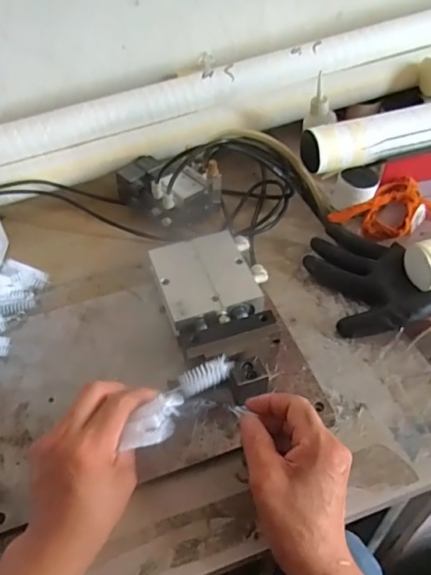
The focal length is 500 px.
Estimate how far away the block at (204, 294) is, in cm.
54.3
